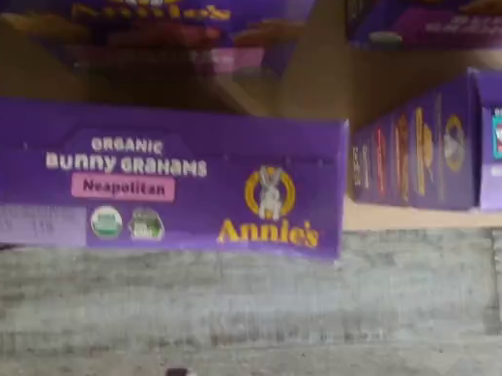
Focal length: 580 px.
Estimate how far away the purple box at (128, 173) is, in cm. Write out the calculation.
True size ≈ 4.3 cm
Opposite edges: (124, 248), (133, 109)
Size in the image = √((133 − 124)² + (248 − 109)²) = 139 px
Depth = focal length × true size ÷ size in the image = 580 × 4.3 ÷ 139 = 17.9 cm
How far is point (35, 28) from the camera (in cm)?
27.1
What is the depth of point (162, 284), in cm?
44.8
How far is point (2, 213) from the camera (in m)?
0.18
